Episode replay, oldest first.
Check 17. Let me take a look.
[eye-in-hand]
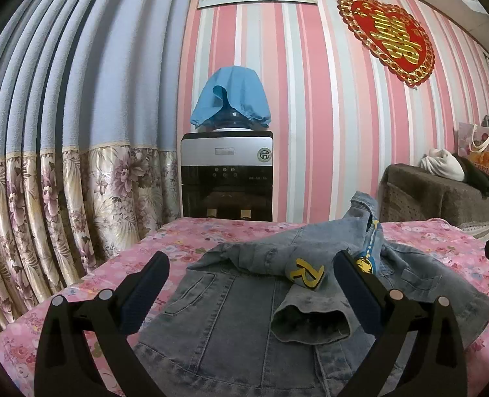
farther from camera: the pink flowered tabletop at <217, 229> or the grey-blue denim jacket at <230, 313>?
pink flowered tabletop

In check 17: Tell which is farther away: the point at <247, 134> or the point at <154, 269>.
point at <247, 134>

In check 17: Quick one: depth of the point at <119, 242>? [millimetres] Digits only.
506

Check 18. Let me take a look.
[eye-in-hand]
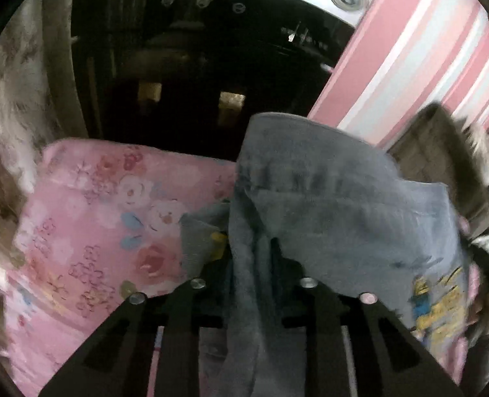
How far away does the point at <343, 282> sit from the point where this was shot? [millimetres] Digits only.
129

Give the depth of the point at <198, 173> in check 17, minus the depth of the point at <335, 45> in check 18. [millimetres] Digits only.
571

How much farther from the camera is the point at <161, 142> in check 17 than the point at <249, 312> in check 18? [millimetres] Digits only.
835

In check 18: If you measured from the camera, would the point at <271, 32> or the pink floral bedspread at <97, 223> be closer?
pink floral bedspread at <97, 223>

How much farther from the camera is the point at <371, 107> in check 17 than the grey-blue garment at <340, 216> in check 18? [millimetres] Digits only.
734

